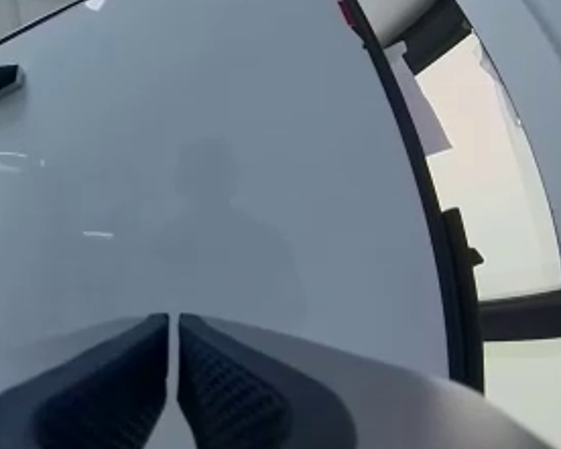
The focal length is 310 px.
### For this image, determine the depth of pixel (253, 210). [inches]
15.2in.

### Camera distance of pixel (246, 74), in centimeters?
41.5cm.

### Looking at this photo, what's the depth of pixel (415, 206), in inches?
15.0in.

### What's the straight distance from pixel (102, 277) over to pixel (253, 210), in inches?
9.0in.

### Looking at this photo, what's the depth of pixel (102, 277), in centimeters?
37.8cm.

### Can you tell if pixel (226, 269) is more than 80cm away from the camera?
No.

